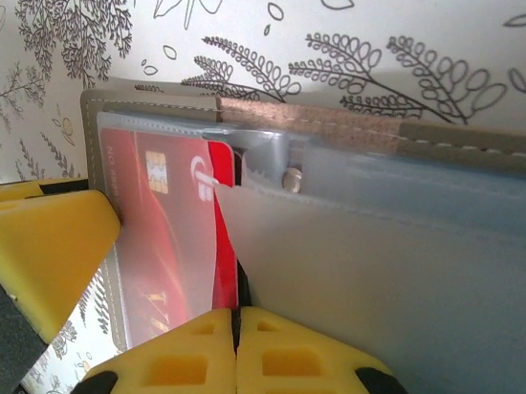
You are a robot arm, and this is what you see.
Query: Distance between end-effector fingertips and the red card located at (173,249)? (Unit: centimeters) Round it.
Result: 3 cm
